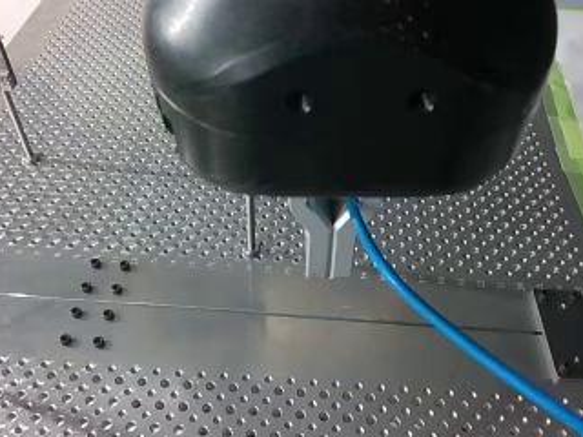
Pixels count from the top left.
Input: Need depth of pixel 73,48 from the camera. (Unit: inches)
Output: 33.6 inches
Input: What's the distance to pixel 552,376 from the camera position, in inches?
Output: 19.7 inches
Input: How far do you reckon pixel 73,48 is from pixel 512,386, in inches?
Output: 30.0 inches
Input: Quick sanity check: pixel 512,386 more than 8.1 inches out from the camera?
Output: yes
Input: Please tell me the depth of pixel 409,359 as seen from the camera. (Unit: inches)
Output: 20.0 inches
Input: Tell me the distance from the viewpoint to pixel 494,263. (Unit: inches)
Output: 23.3 inches
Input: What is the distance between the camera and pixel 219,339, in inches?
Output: 20.3 inches
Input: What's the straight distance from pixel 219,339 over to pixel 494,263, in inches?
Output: 11.8 inches
